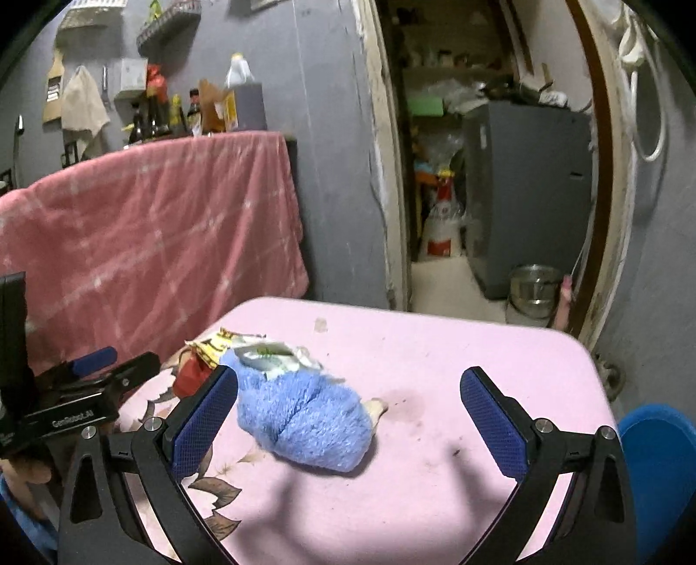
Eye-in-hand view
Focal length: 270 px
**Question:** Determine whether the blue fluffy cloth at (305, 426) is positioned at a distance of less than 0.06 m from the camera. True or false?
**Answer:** false

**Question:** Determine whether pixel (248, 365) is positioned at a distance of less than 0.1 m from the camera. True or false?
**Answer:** false

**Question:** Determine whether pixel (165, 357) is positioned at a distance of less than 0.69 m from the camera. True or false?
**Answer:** true

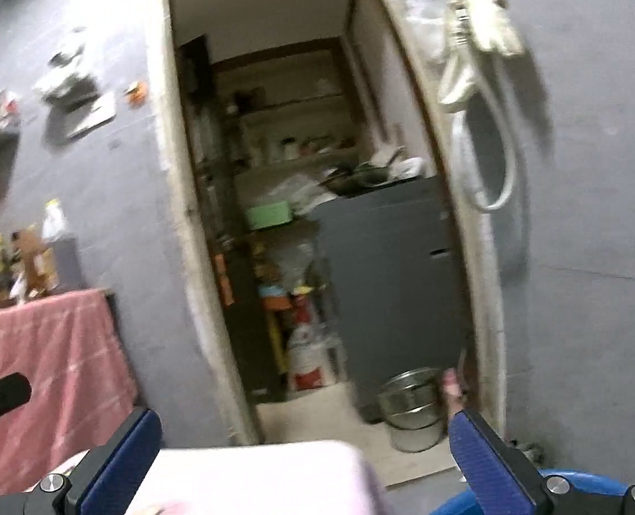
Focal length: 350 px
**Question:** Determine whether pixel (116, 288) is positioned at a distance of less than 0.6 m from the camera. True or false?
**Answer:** false

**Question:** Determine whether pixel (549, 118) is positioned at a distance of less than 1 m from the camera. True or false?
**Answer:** true

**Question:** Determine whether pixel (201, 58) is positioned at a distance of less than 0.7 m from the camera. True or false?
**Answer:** false

